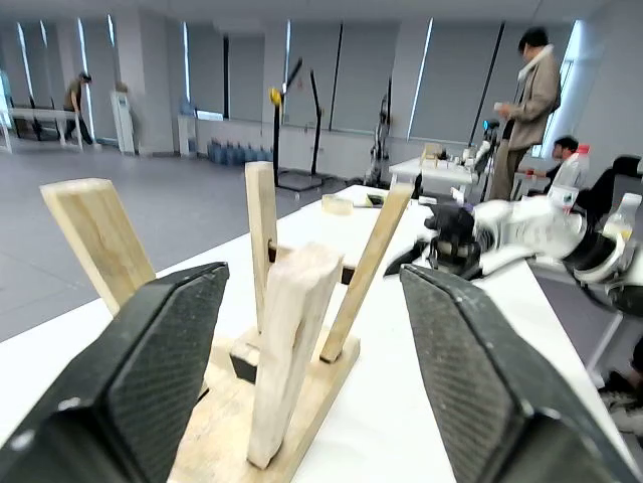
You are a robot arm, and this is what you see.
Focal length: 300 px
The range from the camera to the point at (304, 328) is 18.3 cm.
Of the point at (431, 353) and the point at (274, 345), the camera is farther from the point at (274, 345).
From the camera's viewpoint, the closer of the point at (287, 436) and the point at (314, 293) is the point at (314, 293).
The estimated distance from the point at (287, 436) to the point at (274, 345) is 12.9 cm.
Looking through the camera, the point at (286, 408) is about 21.5 cm away.
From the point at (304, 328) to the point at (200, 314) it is 10.7 cm.
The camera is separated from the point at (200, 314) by 8.2 cm.
